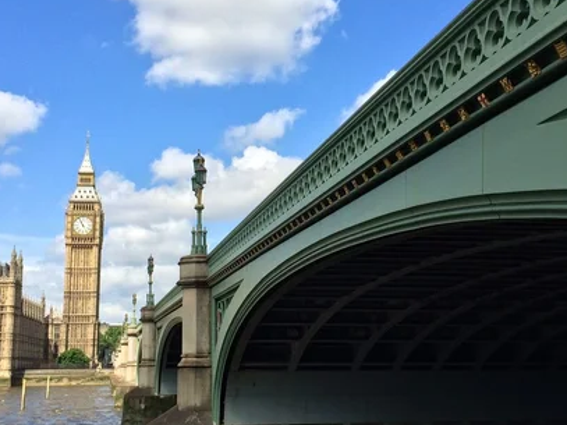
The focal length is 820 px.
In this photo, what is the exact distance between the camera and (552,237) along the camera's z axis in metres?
9.01

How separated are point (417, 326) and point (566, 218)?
12.0 metres

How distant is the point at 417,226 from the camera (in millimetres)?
7712

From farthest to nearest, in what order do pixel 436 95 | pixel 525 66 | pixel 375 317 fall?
pixel 375 317 > pixel 436 95 > pixel 525 66

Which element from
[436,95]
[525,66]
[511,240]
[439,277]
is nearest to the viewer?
[525,66]

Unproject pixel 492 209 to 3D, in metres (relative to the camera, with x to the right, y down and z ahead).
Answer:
(1.57, -0.02, 6.22)

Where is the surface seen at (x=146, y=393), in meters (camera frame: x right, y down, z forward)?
(-6.13, 8.13, 36.64)

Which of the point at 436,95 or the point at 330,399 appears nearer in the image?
the point at 436,95

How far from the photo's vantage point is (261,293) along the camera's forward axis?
45.9ft

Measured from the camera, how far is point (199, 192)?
2015 cm

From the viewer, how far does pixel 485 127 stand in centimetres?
626

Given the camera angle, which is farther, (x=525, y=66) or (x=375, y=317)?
(x=375, y=317)

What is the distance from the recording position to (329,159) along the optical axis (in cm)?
1045

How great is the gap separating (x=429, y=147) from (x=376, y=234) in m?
1.69

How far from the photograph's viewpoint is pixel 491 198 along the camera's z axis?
6.17 meters

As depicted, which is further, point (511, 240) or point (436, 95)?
point (511, 240)

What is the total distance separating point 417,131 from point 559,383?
13.3 meters

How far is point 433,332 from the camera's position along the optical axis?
17.1 m

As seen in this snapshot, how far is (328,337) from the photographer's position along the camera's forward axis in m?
17.1

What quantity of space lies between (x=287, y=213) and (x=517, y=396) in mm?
8881

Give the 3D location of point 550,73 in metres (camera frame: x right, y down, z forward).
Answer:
(1.70, -0.89, 5.29)

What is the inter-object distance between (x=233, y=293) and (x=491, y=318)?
522cm

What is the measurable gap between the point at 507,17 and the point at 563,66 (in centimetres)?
79
